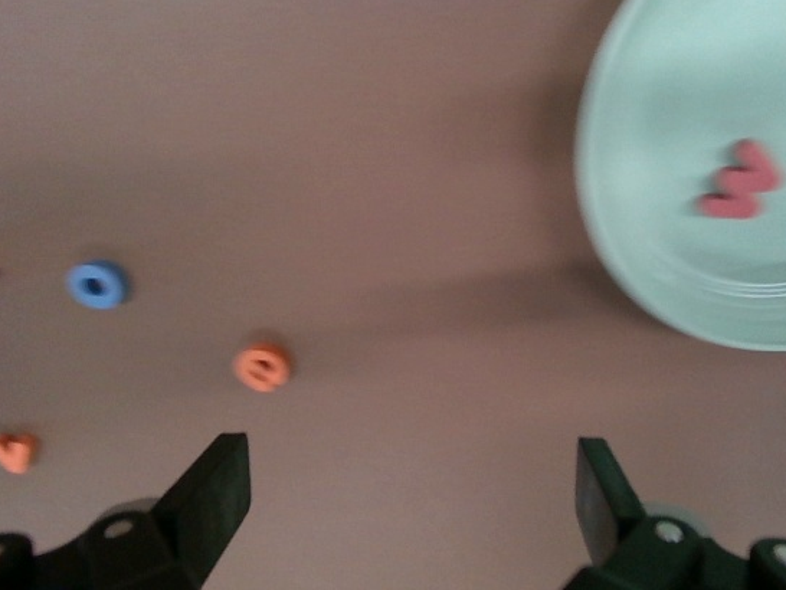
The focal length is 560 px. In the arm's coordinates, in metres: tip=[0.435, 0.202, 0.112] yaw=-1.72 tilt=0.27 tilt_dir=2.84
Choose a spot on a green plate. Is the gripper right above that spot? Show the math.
Green plate: at (762, 32)
Spot straight below the gripper: (439, 277)
Offset right in the image ≈ 0.130 m
Offset up in the image ≈ 0.112 m
Image right, in the arm's axes = (cos(yaw), sin(yaw)) = (cos(-1.72), sin(-1.72)) = (-0.149, -0.989)
Image up, in the arm's axes = (-sin(yaw), cos(yaw)) = (0.989, -0.149)
Move = offset right × image right + offset up × image up = 0.130 × (-0.149, -0.989) + 0.112 × (0.989, -0.149) = (0.091, -0.145) m
New position = tip + move = (0.435, 0.202) + (0.091, -0.145) = (0.526, 0.057) m
Length of the move = √(0.091² + (-0.145)²) = 0.171 m
Lined up (within 0.02 m)? 0.171 ≥ 0.02, so no
